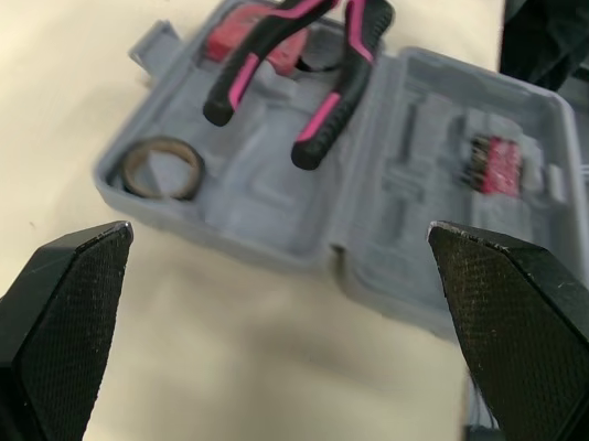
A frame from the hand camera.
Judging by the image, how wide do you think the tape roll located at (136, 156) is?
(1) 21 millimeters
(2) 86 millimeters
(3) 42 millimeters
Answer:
3
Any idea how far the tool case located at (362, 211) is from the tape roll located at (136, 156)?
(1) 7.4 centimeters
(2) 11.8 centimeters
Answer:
2
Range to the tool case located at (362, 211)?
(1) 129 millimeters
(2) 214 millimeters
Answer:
2
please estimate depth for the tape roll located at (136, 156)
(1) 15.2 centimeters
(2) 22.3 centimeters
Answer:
2
